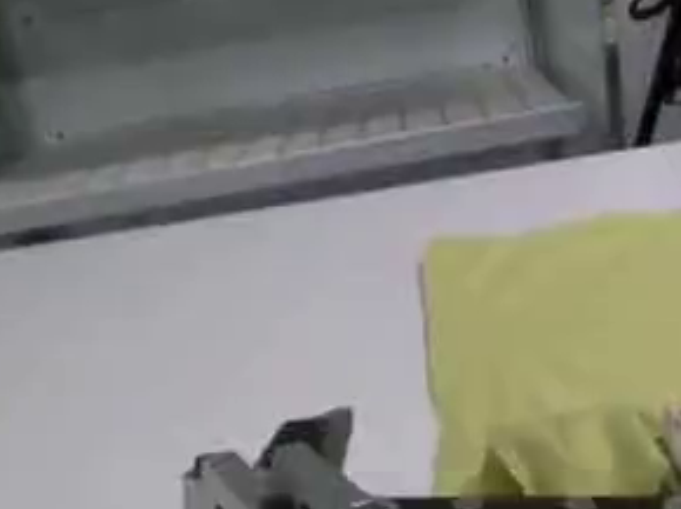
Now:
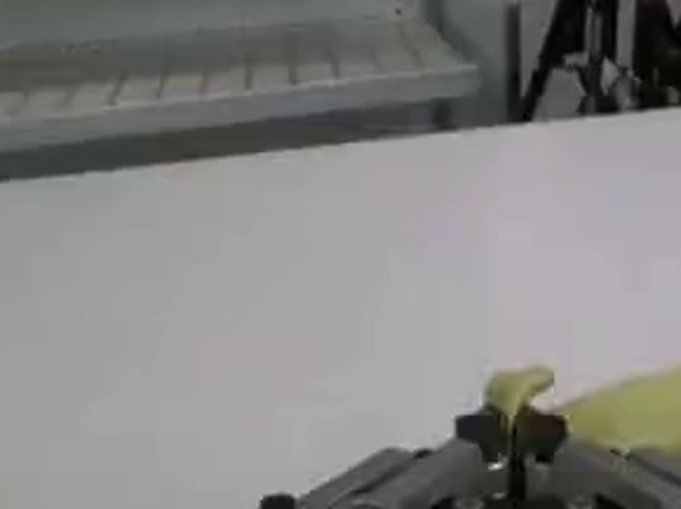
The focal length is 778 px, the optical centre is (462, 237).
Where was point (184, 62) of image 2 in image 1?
[306, 120]
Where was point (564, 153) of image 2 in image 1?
[657, 176]
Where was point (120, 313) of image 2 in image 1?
[230, 337]
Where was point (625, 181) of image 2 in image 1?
out of view
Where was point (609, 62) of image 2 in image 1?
out of view
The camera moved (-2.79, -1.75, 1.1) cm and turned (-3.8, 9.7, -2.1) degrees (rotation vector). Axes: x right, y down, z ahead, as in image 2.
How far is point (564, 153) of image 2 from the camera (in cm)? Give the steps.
Same point in image 1: (657, 176)
Lens distortion: small
Corrected for the turn = (657, 176) rotated by (3.8, -9.7, 2.1) degrees = (525, 131)
Disparity in x = 525 - 564 = -39 px
Pixels from centre = 525 - 462 = 63 px
Depth = (focal length * move right - pixels from centre * move ahead) / disparity = (778 * (-2.79) - 63 * 1.1) / (-39) = (-2170.62 - 69.3) / (-39) = -2239.92 / (-39) = 57.4 cm
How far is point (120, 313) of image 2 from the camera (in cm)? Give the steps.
Same point in image 1: (230, 337)
Lens distortion: small
Corrected for the turn = (230, 337) rotated by (3.8, -9.7, 2.1) degrees = (77, 278)
Disparity in x = 77 - 120 = -43 px
Pixels from centre = 77 - 462 = -385 px
Depth = (focal length * move right - pixels from centre * move ahead) / disparity = (778 * (-2.79) - (-385) * 1.1) / (-43) = (-2170.62 - (-423.5)) / (-43) = -1747.12 / (-43) = 40.6 cm
